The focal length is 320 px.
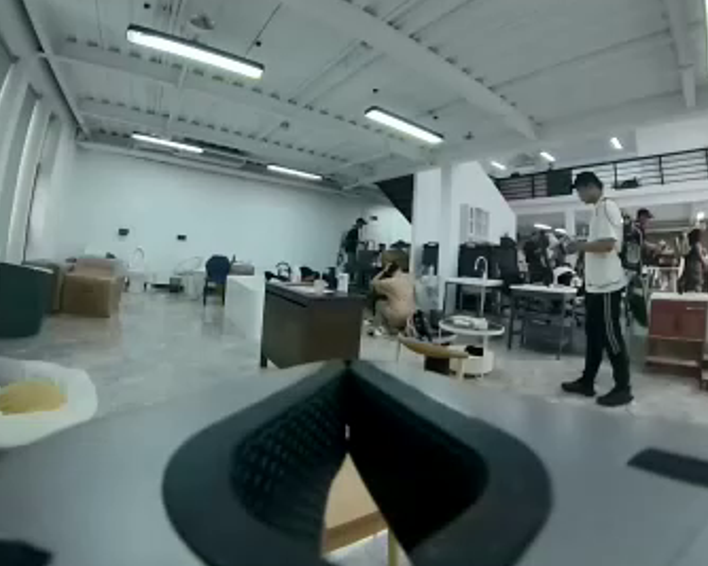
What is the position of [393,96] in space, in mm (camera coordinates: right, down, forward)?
(464, -2087, 3169)

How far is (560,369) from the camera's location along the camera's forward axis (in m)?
3.00

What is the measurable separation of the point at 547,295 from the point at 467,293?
4.737 ft

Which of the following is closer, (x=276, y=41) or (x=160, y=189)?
(x=276, y=41)

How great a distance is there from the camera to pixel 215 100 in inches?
133.44

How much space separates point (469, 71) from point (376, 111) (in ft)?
3.42

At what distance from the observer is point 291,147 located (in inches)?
190.78

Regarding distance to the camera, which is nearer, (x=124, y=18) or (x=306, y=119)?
(x=124, y=18)

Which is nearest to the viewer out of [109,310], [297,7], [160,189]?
[297,7]

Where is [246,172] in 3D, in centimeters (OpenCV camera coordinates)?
(-174.5, -173.5, 475.7)

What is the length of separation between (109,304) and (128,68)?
8.891ft

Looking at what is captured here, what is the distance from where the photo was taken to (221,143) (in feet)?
14.17

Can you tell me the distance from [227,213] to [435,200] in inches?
136.96

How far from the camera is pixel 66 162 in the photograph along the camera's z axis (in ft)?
11.81

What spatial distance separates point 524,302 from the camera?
13.025 ft

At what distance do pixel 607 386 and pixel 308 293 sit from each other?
2746 mm

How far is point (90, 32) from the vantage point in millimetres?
1862

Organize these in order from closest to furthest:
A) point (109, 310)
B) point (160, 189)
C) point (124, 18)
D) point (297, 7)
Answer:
point (297, 7) → point (124, 18) → point (109, 310) → point (160, 189)

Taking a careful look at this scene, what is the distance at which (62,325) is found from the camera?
264.9 cm

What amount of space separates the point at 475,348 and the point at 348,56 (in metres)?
3.00

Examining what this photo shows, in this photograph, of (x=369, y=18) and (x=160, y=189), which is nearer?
(x=369, y=18)

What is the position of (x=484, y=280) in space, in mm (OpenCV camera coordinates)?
(1739, 15, 4161)

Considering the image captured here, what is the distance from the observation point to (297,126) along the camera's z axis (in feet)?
13.46
